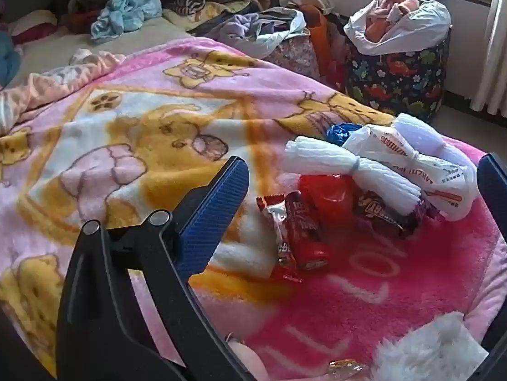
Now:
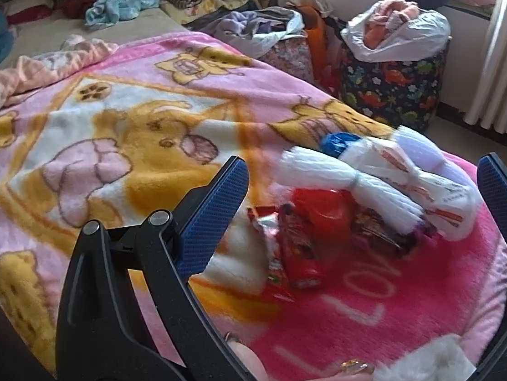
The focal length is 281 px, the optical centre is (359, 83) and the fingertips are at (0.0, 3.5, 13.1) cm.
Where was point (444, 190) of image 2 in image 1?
[442, 172]
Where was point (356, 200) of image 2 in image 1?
[358, 184]
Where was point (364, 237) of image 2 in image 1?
[367, 219]
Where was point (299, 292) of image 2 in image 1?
[307, 273]
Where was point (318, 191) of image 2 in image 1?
[321, 177]
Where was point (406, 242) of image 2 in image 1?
[407, 222]
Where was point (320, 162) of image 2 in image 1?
[321, 149]
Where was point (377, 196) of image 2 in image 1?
[377, 179]
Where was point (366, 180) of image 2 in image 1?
[366, 164]
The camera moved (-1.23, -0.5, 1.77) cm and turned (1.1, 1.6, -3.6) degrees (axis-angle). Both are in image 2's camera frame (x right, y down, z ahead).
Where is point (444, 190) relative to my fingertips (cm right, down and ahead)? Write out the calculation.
Same point in image 1: (442, 172)
Lens distortion: too large to triangulate
Depth by eye ≈ 26.1 cm
Right of the camera ≈ 8.6 cm
Down from the camera ≈ 10.8 cm
Offset = (right, down, depth) - fingertips = (8.6, 10.8, 26.1) - (0.0, 3.5, 13.1) = (8.6, 7.3, 13.0) cm
If I closed now, would that point be between the fingertips? no
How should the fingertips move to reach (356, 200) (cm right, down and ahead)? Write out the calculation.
Same point in image 1: (358, 184)
Lens distortion: too large to triangulate
Depth by eye ≈ 24.5 cm
Right of the camera ≈ -0.2 cm
Down from the camera ≈ 10.9 cm
Offset = (right, down, depth) - fingertips = (-0.2, 10.9, 24.5) - (0.0, 3.5, 13.1) = (-0.2, 7.4, 11.4) cm
If I closed now, would that point be between the fingertips? no
